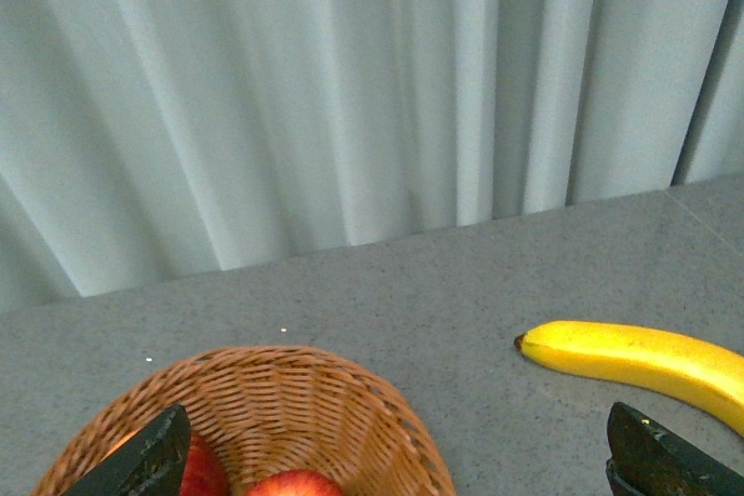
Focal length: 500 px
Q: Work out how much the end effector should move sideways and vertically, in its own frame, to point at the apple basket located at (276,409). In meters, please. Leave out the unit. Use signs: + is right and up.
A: -0.056, -0.166
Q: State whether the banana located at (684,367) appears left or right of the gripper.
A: right
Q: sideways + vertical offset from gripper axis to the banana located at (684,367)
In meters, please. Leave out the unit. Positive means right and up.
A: 0.216, -0.128
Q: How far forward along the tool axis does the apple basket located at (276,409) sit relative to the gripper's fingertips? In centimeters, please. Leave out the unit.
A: 18.8
